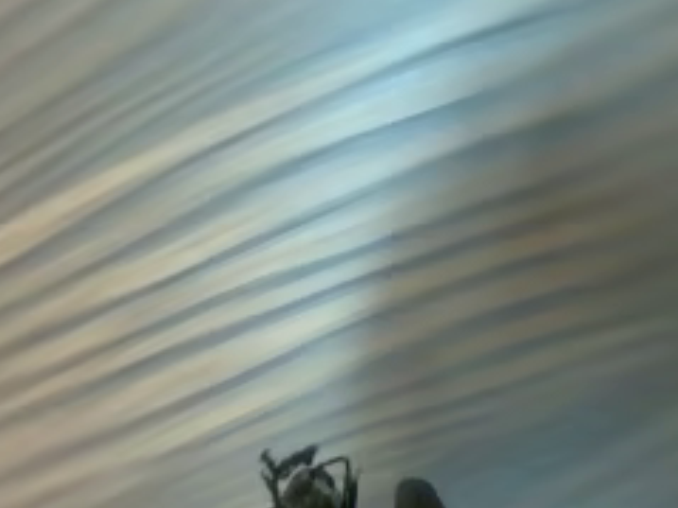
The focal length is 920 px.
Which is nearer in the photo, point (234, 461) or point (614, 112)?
point (614, 112)

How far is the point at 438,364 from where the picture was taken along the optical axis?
0.163m

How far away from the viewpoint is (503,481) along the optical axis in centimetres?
16.3

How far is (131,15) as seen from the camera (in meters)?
0.164

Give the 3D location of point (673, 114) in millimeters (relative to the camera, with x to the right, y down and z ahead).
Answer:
(55, -23, 148)

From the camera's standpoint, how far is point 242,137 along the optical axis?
164 millimetres

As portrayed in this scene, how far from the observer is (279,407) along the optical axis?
6.68 inches

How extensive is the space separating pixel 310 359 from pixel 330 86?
49 mm

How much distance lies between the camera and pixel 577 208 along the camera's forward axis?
154mm

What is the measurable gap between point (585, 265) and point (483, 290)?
1.8 centimetres

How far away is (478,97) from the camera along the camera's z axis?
0.506 ft

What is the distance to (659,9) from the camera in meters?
0.146

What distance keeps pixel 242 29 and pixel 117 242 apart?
45mm

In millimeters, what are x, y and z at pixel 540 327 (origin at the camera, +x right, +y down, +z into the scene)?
(35, 12, 158)

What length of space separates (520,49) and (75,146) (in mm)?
82

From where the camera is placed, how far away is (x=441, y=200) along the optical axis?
15.8 cm

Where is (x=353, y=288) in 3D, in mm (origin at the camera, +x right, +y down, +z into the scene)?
(3, 6, 164)

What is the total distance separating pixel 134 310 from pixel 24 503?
45mm

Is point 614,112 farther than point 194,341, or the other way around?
point 194,341

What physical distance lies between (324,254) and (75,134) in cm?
5.1
